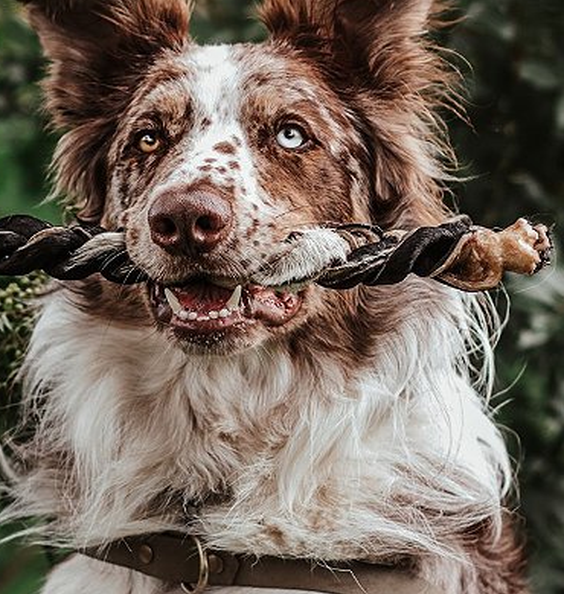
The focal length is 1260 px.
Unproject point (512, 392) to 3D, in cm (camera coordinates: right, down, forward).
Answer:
(63, 26, 345)

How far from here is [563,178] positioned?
11.5ft

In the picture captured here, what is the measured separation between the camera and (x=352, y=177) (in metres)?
2.33

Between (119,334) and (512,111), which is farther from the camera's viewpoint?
(512,111)

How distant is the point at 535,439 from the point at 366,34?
1571 millimetres

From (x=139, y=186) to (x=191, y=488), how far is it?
1.81 ft

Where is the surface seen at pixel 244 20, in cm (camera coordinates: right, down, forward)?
(-11, -83, 380)

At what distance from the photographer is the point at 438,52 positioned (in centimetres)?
253

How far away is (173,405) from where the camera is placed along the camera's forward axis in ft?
7.48

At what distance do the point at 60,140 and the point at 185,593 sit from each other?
3.11 ft

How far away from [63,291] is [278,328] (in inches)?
19.2

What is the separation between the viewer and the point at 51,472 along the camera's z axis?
8.02 feet

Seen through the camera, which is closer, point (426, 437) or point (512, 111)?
point (426, 437)

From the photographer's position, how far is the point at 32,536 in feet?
8.57

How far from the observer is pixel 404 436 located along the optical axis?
2.29m

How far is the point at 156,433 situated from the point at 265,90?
65 cm

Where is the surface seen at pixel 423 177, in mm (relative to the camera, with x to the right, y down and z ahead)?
(267, -227, 2394)

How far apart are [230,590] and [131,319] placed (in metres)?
0.53

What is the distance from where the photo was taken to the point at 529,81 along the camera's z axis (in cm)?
325

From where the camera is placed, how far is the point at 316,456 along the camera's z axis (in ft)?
7.31

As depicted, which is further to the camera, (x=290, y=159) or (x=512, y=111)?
(x=512, y=111)
